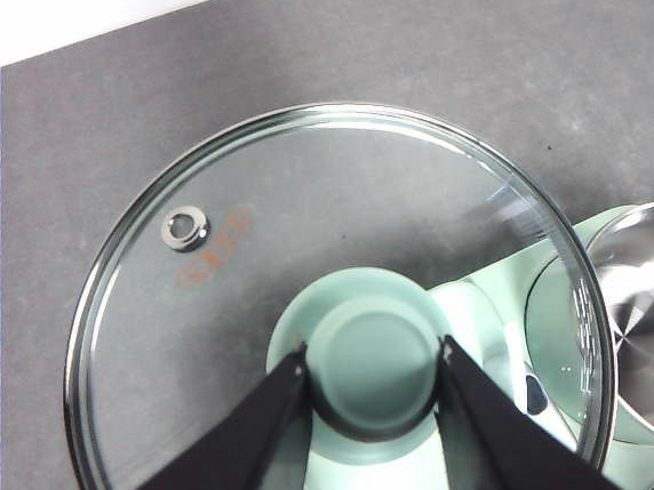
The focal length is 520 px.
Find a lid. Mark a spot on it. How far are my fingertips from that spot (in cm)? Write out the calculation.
Where the fingertips would meet: pixel (378, 356), depth ≈ 12.3 cm
Lid: pixel (237, 248), depth ≈ 15.0 cm
Ahead = object depth - fingertip depth = 15.0 - 12.3 = 2.7 cm
Right of the fingertips ≈ -4.1 cm
Down from the fingertips ≈ -2.5 cm
Distance = √(ahead² + right² + down²) = √(2.7² + (-4.1)² + (-2.5)²) = 5.5 cm
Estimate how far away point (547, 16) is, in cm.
56.6
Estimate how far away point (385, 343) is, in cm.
10.9
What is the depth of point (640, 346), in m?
0.38
